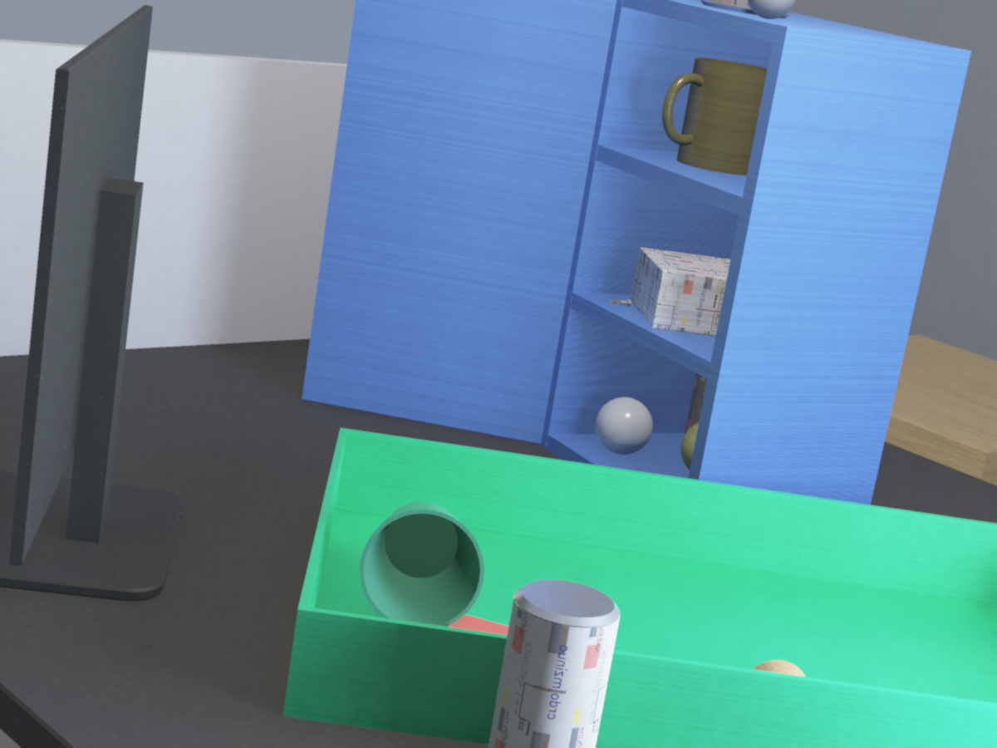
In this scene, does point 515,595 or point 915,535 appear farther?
point 915,535

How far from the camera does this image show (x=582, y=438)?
1.83 metres

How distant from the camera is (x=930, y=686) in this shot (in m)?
1.38

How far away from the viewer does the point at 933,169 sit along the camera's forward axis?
64.23 inches

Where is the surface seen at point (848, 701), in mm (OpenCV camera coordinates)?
(227, 212, 1172)

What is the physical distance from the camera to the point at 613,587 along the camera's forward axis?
4.842 feet

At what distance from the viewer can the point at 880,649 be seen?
56.53 inches

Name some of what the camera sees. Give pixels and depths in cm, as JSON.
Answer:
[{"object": "ball", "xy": [624, 425], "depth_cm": 176.6}, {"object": "mug", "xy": [717, 115], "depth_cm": 168.1}]

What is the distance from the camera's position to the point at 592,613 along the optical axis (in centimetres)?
109.3

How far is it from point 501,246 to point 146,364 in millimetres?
403

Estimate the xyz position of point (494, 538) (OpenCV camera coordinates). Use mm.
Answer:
(-3, 141, 1542)

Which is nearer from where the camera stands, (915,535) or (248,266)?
(915,535)

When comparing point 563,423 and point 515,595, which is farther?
point 563,423

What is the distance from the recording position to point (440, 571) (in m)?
1.39

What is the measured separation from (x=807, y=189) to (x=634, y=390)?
36.6 centimetres

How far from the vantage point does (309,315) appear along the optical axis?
6.869 feet

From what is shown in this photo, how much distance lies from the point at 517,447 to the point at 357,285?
0.23 metres

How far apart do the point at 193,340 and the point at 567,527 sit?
2.020ft
